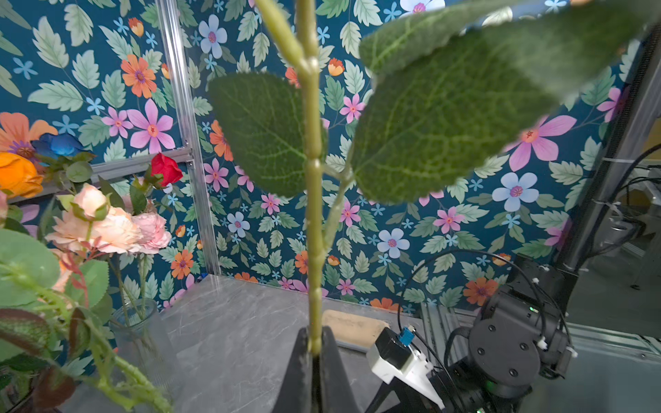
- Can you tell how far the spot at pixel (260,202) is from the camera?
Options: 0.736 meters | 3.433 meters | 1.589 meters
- 0.736 meters
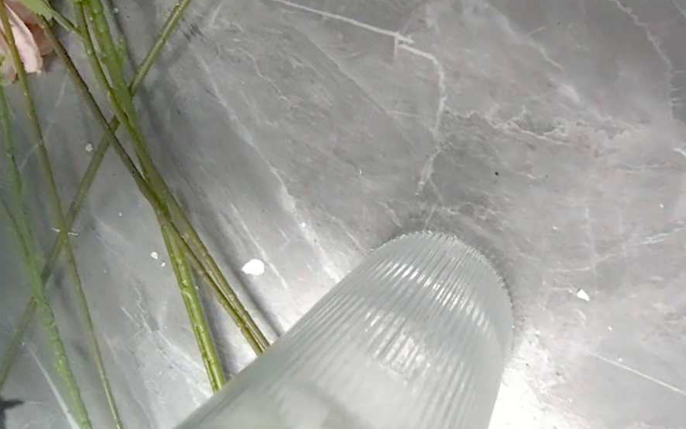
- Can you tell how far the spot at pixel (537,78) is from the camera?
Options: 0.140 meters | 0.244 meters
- 0.244 meters
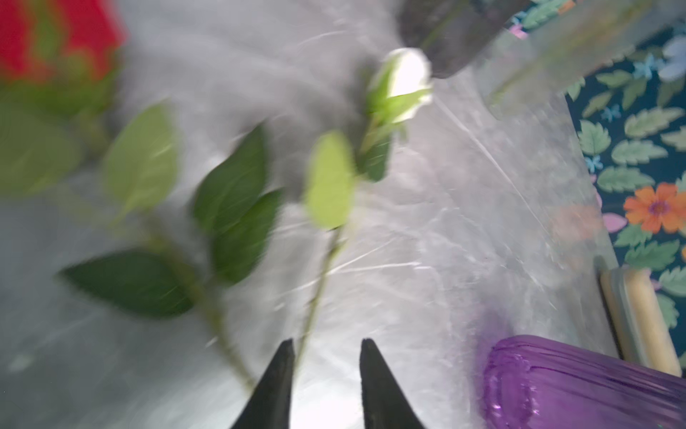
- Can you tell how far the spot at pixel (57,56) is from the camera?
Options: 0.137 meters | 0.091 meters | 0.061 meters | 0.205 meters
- 0.091 meters
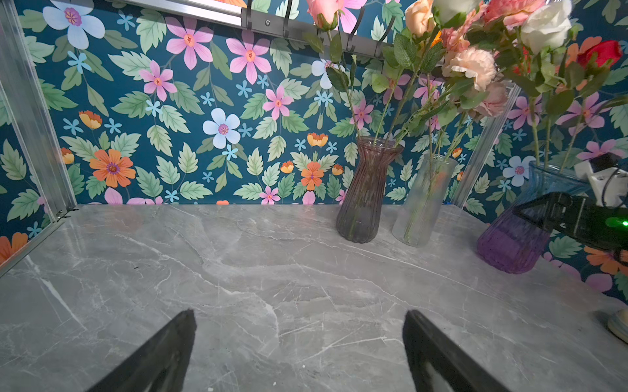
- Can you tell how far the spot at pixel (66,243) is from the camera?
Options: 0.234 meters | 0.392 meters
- 0.392 meters
